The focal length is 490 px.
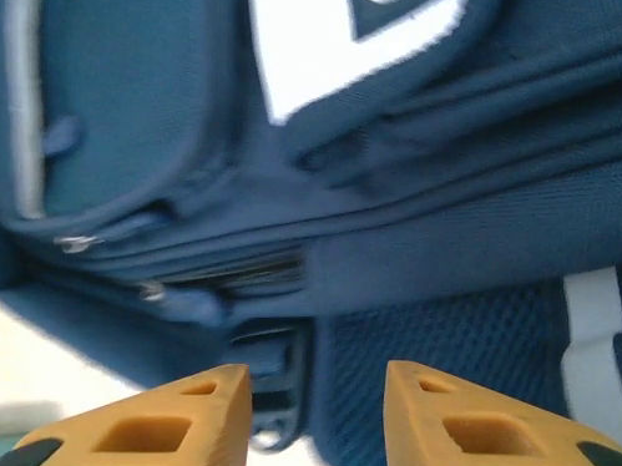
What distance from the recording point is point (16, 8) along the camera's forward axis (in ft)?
0.68

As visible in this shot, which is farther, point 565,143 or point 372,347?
point 372,347

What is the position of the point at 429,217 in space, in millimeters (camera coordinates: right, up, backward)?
(28, 4, -115)

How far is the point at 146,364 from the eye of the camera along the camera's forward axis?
17.1 cm

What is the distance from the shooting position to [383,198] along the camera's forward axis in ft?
0.39

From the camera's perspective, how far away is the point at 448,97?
99 millimetres

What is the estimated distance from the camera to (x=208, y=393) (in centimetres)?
8.2

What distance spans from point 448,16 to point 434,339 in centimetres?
7.8

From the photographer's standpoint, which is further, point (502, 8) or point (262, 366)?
point (262, 366)

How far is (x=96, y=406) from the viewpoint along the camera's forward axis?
0.882 ft

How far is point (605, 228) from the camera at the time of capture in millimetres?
95

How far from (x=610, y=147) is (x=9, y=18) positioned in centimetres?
23.6

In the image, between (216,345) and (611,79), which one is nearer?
(611,79)

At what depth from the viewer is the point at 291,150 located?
0.12m

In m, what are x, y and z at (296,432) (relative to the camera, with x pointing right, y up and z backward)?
(-0.004, -0.056, -0.141)

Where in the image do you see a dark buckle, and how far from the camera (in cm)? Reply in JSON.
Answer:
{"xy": [276, 405], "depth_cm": 14.4}

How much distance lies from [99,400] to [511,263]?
24.1 centimetres

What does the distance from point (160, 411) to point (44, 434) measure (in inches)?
0.59
